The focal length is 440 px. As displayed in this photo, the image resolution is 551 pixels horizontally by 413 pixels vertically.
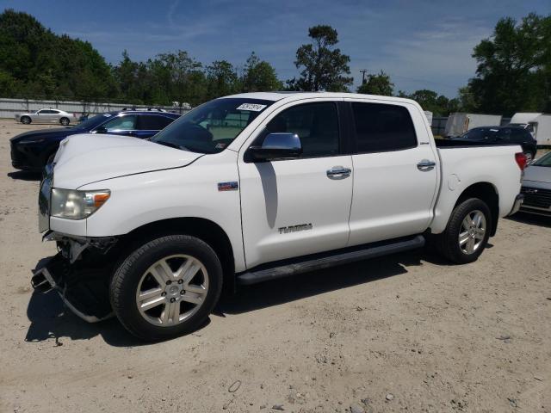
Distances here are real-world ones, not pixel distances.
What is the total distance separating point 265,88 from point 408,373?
5497 centimetres

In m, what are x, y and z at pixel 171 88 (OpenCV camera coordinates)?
(-15.07, -17.19, 63.62)

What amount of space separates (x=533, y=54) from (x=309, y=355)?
234 ft

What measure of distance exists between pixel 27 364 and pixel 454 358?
3.14m

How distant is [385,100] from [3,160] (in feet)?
40.0

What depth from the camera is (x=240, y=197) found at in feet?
11.5

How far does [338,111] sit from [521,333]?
2555mm

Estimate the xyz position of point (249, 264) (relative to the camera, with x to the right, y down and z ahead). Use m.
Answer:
(-0.22, 0.49, 3.68)

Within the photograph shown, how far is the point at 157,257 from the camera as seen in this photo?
10.5 feet

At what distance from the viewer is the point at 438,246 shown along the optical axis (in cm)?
529

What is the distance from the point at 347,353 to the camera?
134 inches

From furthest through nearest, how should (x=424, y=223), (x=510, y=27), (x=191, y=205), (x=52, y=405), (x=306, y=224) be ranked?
(x=510, y=27) → (x=424, y=223) → (x=306, y=224) → (x=191, y=205) → (x=52, y=405)

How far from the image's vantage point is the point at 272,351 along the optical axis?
3389mm

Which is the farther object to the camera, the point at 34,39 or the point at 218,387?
the point at 34,39

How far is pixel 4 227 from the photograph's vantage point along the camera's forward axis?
607cm

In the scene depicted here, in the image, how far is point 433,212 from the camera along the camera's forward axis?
4.90m

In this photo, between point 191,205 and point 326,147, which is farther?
point 326,147

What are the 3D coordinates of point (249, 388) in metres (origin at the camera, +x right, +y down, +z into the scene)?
(-0.18, 1.22, 2.94)

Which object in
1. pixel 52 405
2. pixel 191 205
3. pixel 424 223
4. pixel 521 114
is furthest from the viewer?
pixel 521 114

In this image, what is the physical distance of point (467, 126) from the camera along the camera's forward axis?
36156 mm

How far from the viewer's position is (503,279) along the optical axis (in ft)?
16.5

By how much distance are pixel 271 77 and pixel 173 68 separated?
53.6 ft

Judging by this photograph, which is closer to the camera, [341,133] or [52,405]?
[52,405]
